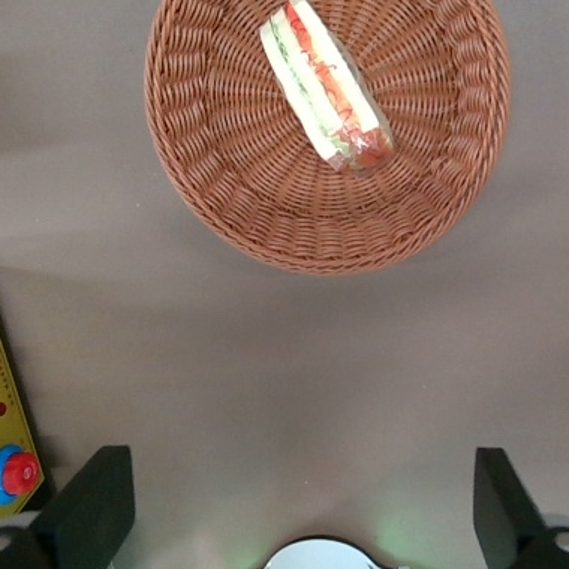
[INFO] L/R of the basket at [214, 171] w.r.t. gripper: Left
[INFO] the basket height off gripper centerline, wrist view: Up by 8.0 cm
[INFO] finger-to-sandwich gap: 31.6 cm
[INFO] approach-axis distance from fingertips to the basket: 37.5 cm
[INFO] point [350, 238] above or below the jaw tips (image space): Above
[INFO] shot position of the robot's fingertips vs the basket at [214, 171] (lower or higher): Lower
